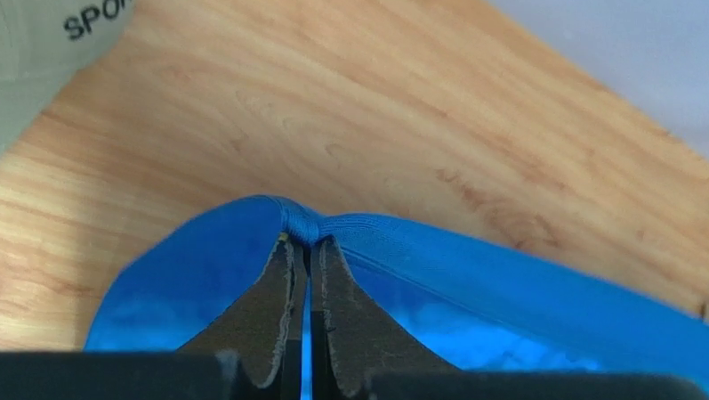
[request] Estimate how far from the lens the surface at [198, 84] is. In inches, please. Format: JSON
[reply] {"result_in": 11.8}
[request] From the camera's point of view, which is nearer: the surface at [275, 88] or the surface at [540, 246]? Format: JSON
[reply] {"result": "surface at [275, 88]"}
[request] How far does the surface at [57, 270] sit from the surface at [368, 138], in inches? Format: JSON
[reply] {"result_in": 7.4}
[request] Quick one: depth of the surface at [368, 138], in inches? Format: JSON
[reply] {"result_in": 14.0}
[request] How far off is the surface at [198, 84] from the surface at [275, 88], in inches? Format: JSON
[reply] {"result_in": 1.8}
